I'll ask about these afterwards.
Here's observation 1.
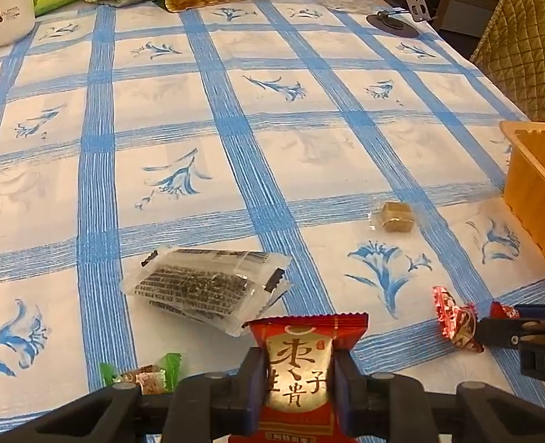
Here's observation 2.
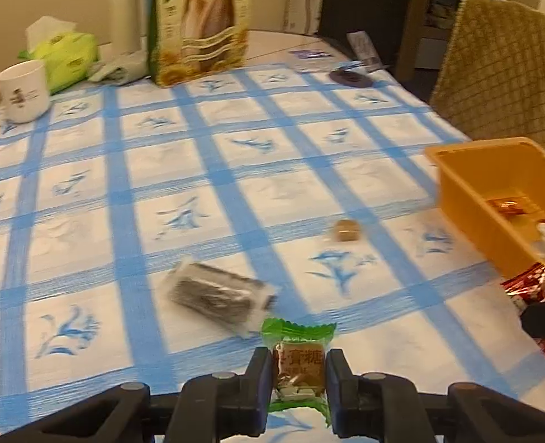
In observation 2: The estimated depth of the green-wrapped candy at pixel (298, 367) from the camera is 13.8 centimetres.
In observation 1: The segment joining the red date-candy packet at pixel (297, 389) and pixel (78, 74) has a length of 40.4 centimetres.
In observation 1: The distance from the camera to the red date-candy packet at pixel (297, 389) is 12.9 centimetres.
